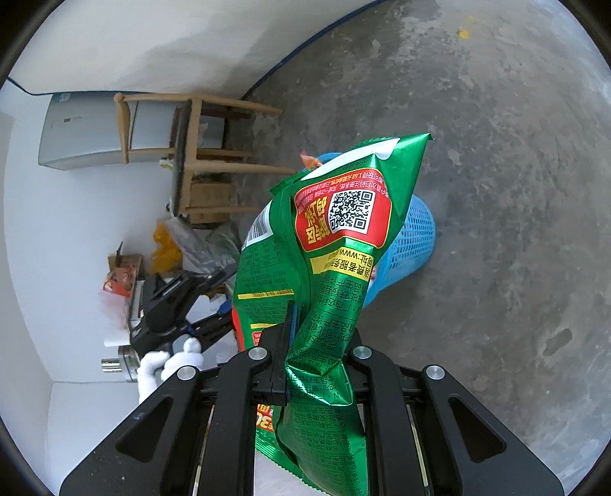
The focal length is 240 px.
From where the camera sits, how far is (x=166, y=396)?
0.052 meters

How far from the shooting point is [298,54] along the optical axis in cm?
66.0

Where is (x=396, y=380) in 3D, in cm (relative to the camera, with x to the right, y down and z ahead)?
(2.6, 4.1, 6.1)

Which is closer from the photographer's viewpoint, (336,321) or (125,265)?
(336,321)

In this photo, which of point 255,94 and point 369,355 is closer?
point 369,355

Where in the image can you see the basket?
(412, 237)

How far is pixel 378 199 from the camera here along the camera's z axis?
7.9cm

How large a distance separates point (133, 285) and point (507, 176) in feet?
5.914

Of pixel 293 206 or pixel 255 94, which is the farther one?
pixel 255 94

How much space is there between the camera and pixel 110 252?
1652 millimetres

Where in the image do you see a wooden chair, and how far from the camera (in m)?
[191, 153], 0.622 m

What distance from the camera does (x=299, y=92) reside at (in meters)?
0.666

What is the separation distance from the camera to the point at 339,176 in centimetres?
8.8

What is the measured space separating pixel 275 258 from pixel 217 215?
1508mm

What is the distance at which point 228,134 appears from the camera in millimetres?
1352

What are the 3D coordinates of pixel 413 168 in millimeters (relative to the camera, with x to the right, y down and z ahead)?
(39, -31, 80)

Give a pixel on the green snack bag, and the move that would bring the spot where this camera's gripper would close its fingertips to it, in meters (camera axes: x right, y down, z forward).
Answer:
(336, 244), offset (0.008, -0.038, -0.048)

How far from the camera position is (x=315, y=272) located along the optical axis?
9.5cm

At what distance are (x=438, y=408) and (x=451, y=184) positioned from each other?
1.201ft

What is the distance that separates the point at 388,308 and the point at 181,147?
0.737 meters
